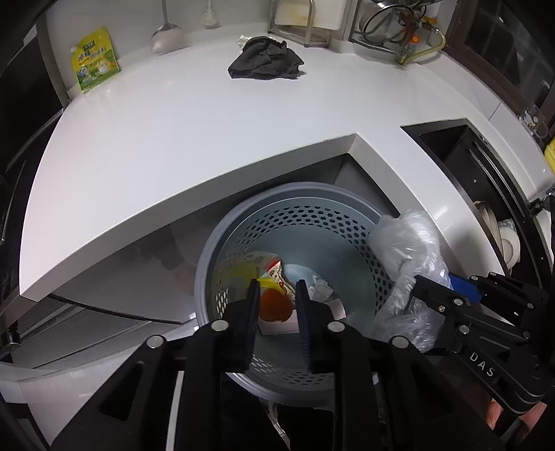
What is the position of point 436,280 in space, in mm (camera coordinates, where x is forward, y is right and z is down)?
(135, 131, 40)

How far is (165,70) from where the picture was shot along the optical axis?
301 mm

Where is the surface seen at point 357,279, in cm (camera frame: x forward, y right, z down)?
(35.3, 14.2, 8.4)

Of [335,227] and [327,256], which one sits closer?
[335,227]

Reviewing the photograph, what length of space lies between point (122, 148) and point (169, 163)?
8.7cm

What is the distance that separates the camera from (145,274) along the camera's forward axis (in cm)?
28.4

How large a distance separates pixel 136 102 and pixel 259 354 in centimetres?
44.1

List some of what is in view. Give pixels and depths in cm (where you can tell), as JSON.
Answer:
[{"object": "yellow-and-red wrapper", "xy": [266, 274], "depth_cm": 44.9}, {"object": "yellow-green drink pouch", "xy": [95, 59]}, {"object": "crumpled clear plastic bag", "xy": [405, 257]}, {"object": "grey perforated trash bin", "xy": [208, 263], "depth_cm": 21.6}, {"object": "dark grey cloth", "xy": [264, 59], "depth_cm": 23.9}, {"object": "white counter", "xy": [173, 138], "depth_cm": 20.0}]

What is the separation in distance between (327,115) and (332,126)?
0.085ft

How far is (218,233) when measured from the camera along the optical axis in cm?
23.0

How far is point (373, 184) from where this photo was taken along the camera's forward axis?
270 mm

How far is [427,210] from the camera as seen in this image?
18.6 cm

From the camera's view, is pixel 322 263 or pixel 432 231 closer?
pixel 432 231

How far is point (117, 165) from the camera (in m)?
0.181

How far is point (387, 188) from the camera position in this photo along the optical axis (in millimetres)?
226

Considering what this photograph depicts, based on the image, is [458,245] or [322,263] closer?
[458,245]

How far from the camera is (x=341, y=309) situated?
37.5cm

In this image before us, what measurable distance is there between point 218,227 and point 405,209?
217 mm
